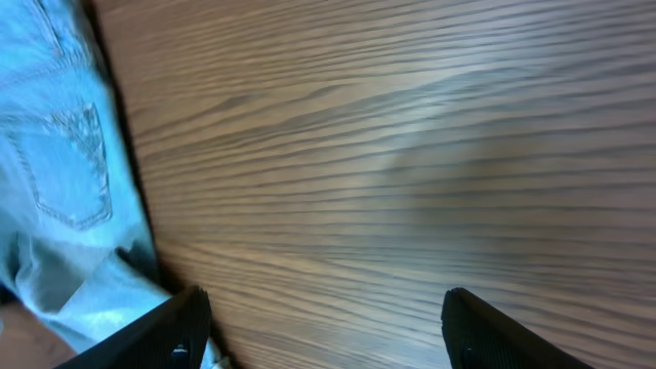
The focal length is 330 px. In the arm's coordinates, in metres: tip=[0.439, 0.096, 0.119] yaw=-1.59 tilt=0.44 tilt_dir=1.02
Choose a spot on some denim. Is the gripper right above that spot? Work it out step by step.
Denim: pixel (72, 211)
Where the gripper would land: (402, 200)
Error right in the image ≈ -0.338 m
Error up in the image ≈ -0.049 m
Image right, in the arm's axes = (cos(yaw), sin(yaw)) = (cos(-1.59), sin(-1.59)) = (-0.019, -1.000)
Image up, in the arm's axes = (-sin(yaw), cos(yaw)) = (1.000, -0.019)
Move = error right * image right + error up * image up = -0.338 * (-0.019, -1.000) + (-0.049) * (1.000, -0.019) = (-0.043, 0.339) m
Target = tip + move = (0.439, 0.096) + (-0.043, 0.339) = (0.396, 0.435) m
Distance to move = sqrt((-0.043)^2 + 0.339^2) = 0.342 m
Lined up (within 0.02 m)? 0.342 >= 0.02, so no
